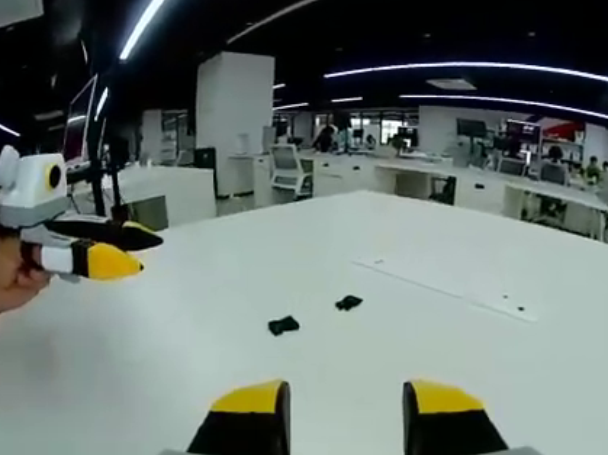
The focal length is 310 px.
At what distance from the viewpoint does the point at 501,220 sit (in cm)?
73.6

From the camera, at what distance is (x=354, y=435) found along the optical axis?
17.6 centimetres

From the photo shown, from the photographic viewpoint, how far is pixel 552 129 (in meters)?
3.724

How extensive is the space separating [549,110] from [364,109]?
11.182 ft

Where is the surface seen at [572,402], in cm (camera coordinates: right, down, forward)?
(23.3, 15.2, 15.7)

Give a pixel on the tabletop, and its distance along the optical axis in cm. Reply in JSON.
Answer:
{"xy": [582, 386], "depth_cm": 16.9}

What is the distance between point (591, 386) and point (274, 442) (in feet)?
1.033

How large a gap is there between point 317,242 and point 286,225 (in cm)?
14.1

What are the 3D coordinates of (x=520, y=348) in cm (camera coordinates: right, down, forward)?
(22.3, 12.5, 24.2)

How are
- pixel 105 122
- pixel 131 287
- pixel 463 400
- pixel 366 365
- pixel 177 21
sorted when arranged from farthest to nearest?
pixel 177 21 > pixel 105 122 > pixel 131 287 > pixel 366 365 > pixel 463 400

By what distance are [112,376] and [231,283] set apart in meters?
0.216

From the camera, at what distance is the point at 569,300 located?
311 mm

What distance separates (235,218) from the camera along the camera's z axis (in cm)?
76.2

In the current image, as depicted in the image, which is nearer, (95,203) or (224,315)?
(224,315)

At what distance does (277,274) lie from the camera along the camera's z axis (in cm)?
43.5

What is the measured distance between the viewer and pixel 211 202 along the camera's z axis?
85.64 inches

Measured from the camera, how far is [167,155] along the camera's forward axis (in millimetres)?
5353

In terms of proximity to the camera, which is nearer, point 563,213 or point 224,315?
point 224,315
